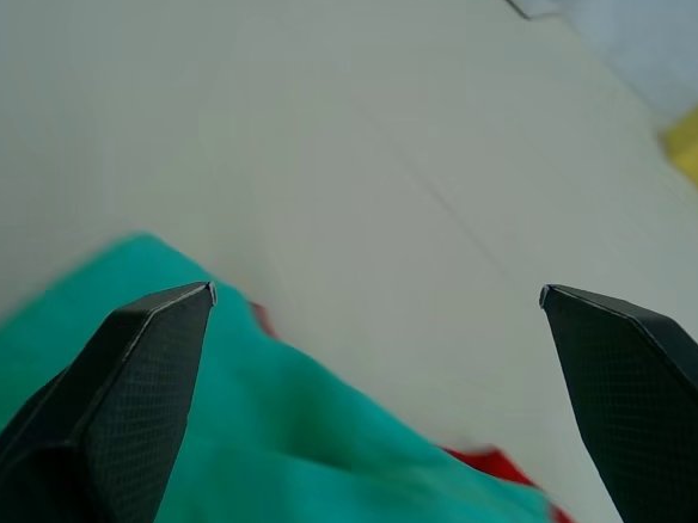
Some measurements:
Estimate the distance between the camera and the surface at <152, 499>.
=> 0.07 m
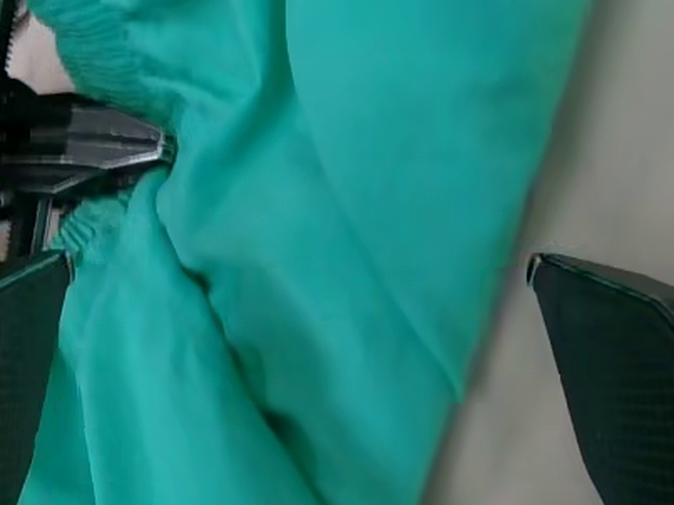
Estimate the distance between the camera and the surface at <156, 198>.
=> 0.16 m
